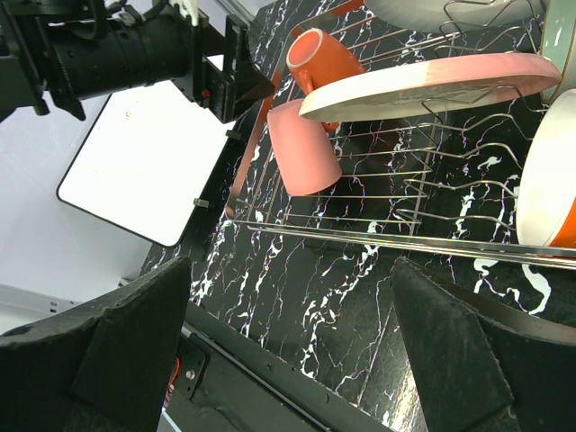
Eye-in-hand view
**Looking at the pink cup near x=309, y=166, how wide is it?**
6.9 cm

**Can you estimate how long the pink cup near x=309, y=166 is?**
11.1 cm

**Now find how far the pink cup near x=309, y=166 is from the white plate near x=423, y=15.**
20.4 cm

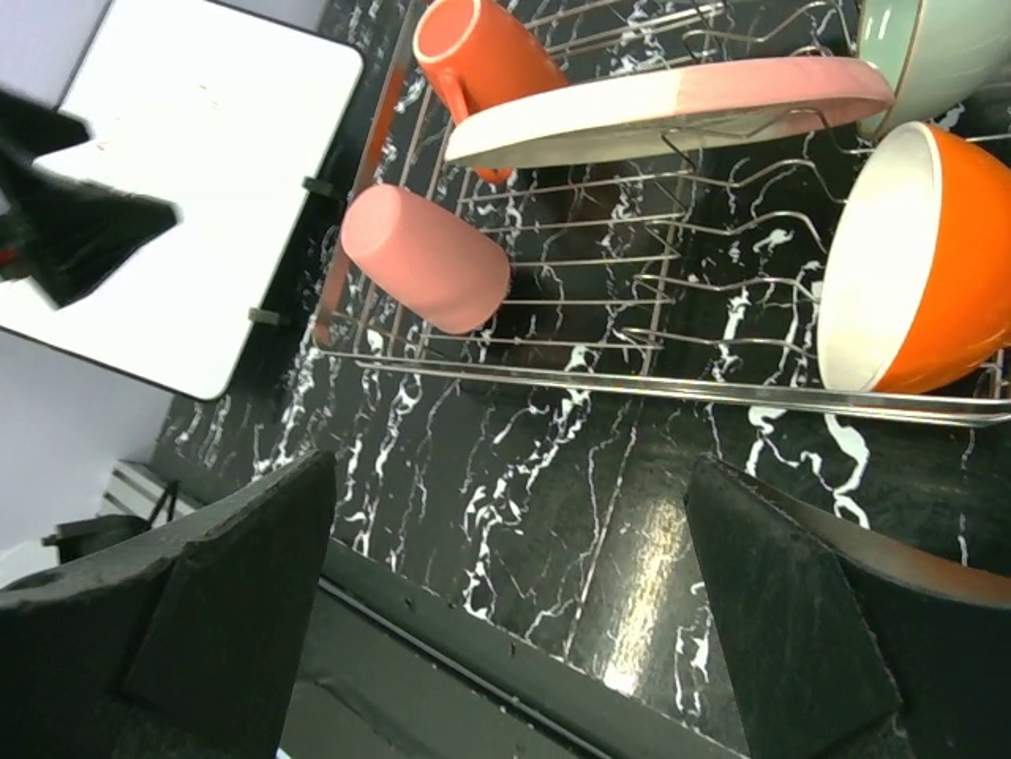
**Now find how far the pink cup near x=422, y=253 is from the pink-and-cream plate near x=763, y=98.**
23.4 cm

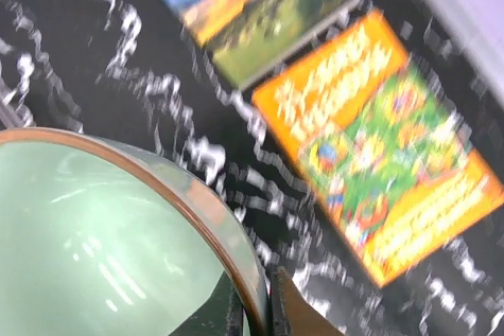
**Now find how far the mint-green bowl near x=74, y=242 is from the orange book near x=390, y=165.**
26.8 cm

